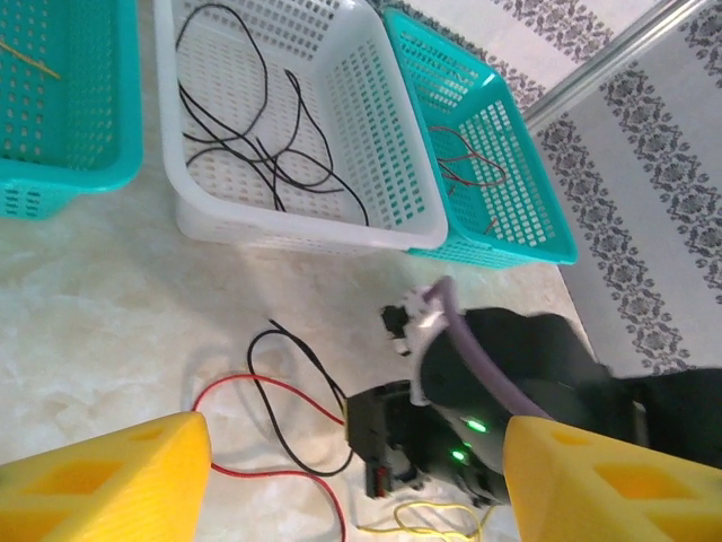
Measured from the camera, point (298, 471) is 349 mm away.
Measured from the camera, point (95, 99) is 311 mm away.
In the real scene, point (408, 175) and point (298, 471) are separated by 300 mm, point to point.
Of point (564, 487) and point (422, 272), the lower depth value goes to point (564, 487).
